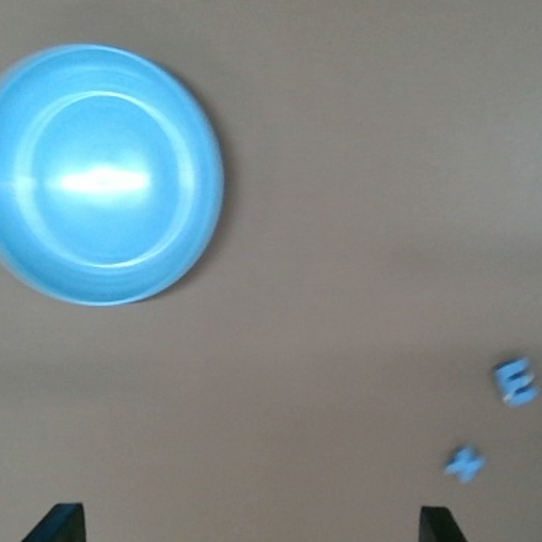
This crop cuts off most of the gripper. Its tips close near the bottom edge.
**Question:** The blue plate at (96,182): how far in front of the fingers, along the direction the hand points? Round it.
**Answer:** 31 cm.

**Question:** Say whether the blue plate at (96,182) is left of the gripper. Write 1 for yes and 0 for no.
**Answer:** 1

